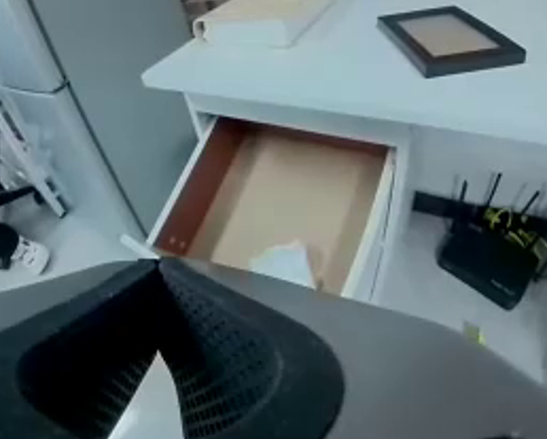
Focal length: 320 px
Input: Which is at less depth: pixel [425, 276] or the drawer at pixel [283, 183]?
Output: the drawer at pixel [283, 183]
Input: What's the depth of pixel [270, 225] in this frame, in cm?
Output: 55.5 centimeters
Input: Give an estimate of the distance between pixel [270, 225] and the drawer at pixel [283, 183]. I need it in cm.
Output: 7.6 centimeters
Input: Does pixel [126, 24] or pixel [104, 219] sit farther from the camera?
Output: pixel [104, 219]
